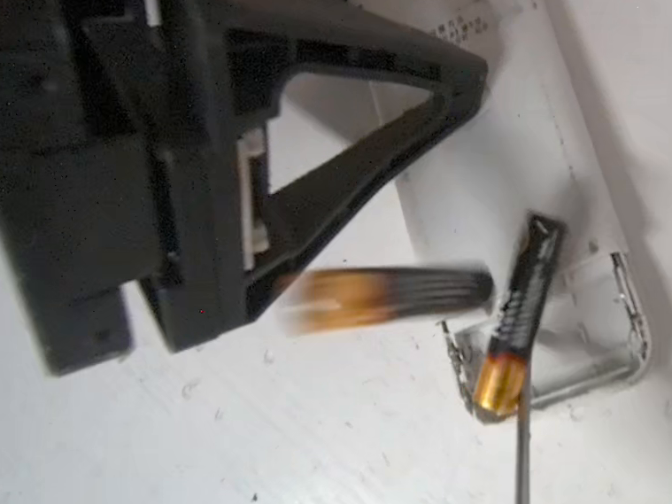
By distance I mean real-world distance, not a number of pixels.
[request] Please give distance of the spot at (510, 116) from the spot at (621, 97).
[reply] 1.3 inches
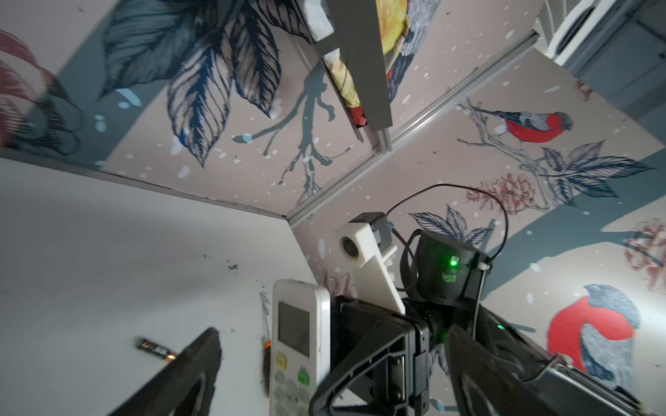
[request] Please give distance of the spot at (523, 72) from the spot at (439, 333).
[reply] 32.5 inches
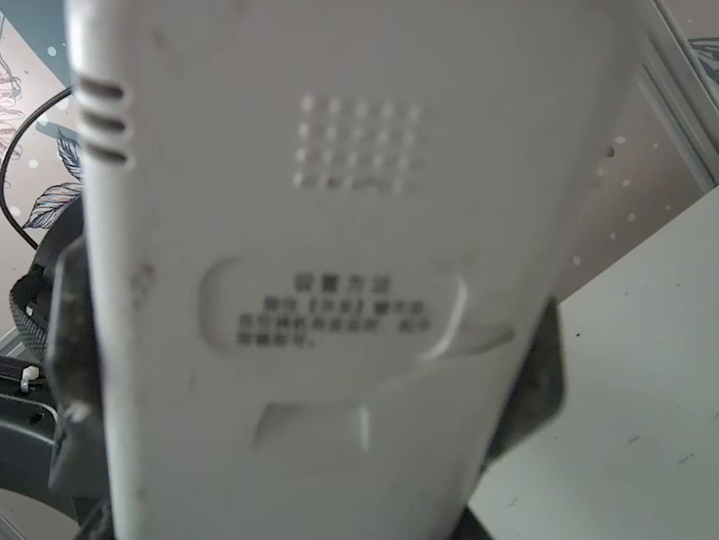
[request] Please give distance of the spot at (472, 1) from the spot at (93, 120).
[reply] 1.4 inches
